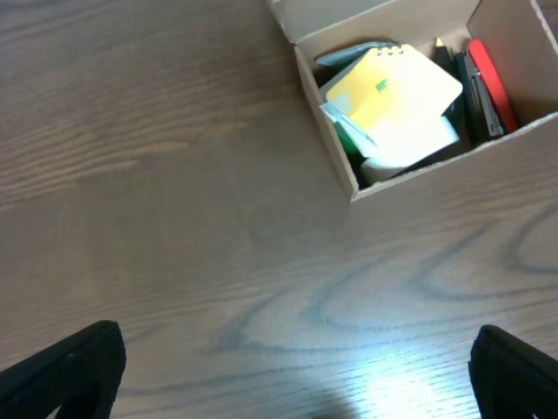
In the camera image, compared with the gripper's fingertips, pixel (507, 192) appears higher.
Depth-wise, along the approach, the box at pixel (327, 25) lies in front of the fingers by 11.0 in.
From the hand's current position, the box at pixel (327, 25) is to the right.
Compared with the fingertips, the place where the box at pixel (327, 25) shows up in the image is higher.
